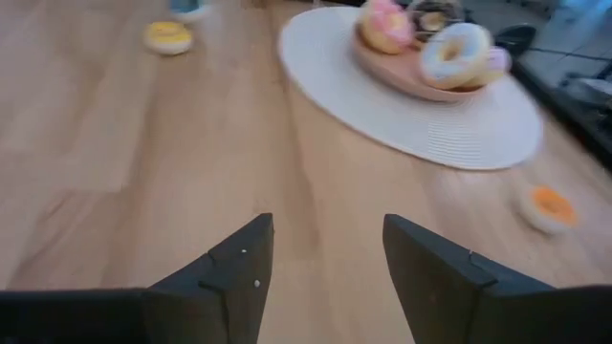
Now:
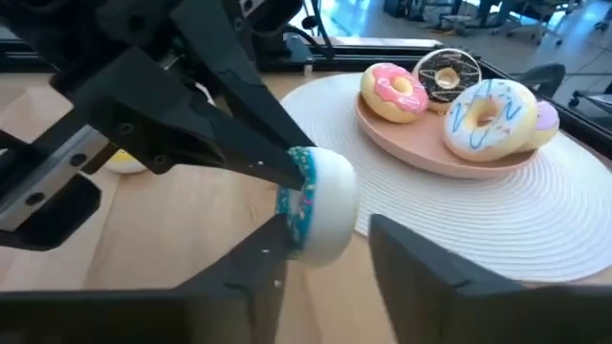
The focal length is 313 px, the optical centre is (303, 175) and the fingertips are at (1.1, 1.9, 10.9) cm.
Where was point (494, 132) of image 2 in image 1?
[455, 65]
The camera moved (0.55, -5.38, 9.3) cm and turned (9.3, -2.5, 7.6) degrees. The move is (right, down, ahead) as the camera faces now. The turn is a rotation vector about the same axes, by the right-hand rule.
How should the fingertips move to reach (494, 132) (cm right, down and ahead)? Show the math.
Match in image 1: (455, 65)
Lens distortion: small
Corrected for the turn = (455, 65) rotated by (-9.3, 2.5, -7.6) degrees = (452, 98)
Parallax in x = 452 - 494 = -42 px
Pixels from centre = 452 - 303 = 149 px
Depth = (focal length * move right - pixels from centre * move ahead) / parallax = (313 * 0.55 - 149 * 9.3) / (-42) = (172.15 - 1385.7) / (-42) = -1213.55 / (-42) = 28.9 cm
Right of the camera: about 17.8 cm
Down from the camera: about -4.0 cm
From the fingertips = (right, down, depth) - fingertips = (17.8, -4.0, 28.9) - (1.1, 1.9, 10.9) = (16.7, -5.9, 18.0) cm
Would closing now pinch that exact spot? no
